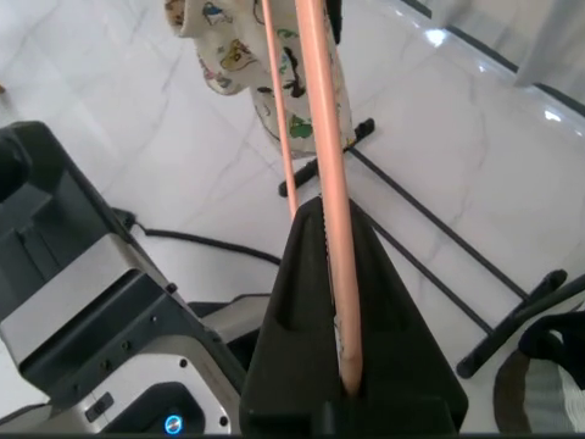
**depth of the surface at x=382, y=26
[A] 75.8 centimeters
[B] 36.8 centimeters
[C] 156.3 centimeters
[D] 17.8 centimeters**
[C]

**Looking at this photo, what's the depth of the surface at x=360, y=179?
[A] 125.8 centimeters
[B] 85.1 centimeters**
[A]

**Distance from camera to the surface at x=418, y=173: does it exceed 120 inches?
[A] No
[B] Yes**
[A]

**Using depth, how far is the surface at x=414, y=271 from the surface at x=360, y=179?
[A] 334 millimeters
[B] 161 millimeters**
[A]

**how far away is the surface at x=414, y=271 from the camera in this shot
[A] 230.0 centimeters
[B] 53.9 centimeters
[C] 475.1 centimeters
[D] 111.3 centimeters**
[D]

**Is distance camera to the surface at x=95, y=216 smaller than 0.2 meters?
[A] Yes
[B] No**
[B]

